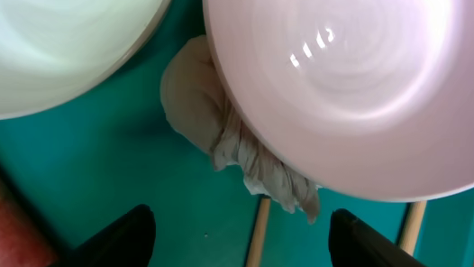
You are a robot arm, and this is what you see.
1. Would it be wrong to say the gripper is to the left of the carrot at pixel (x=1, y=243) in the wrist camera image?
Yes.
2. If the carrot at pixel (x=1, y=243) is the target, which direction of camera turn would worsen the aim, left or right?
Right.
